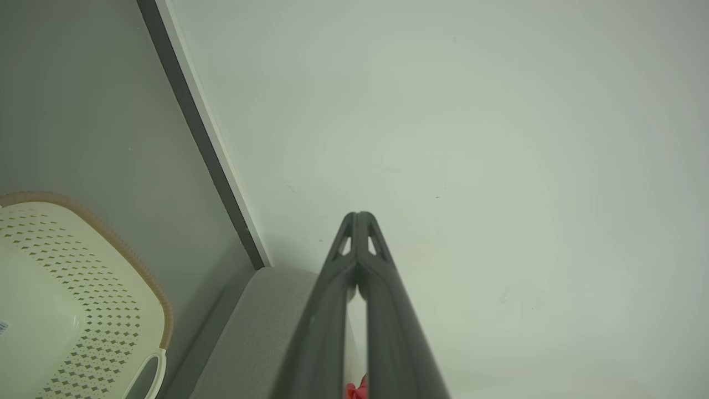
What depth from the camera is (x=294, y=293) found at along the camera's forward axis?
0.719m

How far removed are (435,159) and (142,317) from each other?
0.617 meters

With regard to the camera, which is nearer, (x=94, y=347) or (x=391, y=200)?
(x=94, y=347)

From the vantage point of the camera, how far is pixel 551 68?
0.490 metres

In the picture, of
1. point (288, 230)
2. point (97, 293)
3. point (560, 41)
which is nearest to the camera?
point (97, 293)

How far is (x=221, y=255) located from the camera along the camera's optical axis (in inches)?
29.94

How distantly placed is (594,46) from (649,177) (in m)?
0.299

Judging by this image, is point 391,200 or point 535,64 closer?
point 535,64

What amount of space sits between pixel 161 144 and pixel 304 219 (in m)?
0.370

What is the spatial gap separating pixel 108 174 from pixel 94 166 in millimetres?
27

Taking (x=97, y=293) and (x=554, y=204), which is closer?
(x=97, y=293)

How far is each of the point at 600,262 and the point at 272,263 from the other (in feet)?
2.914

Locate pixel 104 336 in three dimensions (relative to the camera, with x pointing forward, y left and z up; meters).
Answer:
(0.390, 0.383, -0.189)

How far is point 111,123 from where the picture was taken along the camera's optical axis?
473 mm

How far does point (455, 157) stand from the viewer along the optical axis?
1.984 feet

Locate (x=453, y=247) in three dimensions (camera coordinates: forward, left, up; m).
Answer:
(0.687, -0.250, -0.092)

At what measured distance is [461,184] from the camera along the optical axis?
24.73 inches

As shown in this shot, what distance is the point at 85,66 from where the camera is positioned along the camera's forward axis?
0.425 metres

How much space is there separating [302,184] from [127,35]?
17.86 inches

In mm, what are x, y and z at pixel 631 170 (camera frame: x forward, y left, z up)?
(534, -574, 86)

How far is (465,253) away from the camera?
0.692 metres

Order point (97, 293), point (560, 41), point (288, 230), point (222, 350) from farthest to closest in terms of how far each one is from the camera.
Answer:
point (288, 230), point (222, 350), point (560, 41), point (97, 293)

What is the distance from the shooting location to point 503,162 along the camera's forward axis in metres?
0.587
